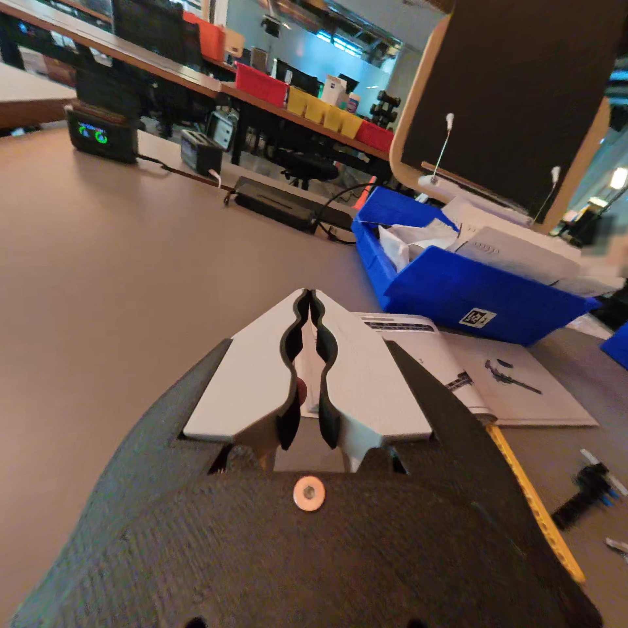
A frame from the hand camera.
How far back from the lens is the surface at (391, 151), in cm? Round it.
41 centimeters

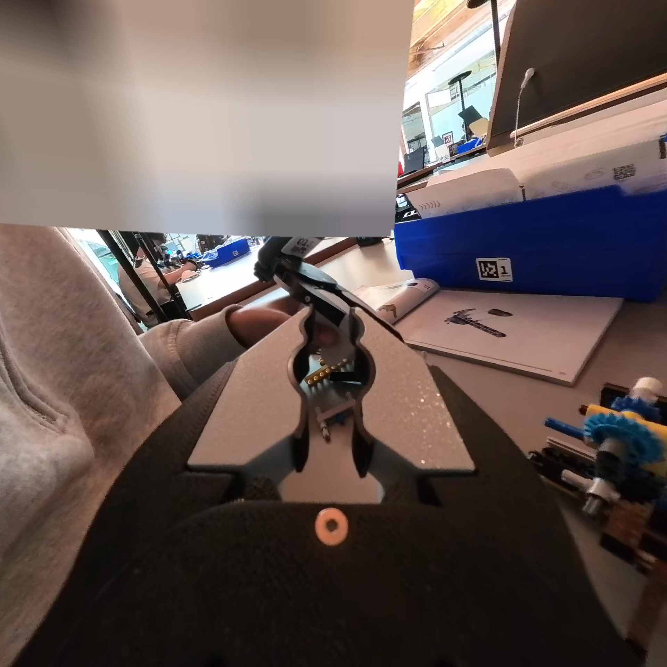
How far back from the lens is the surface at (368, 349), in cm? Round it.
10 centimeters

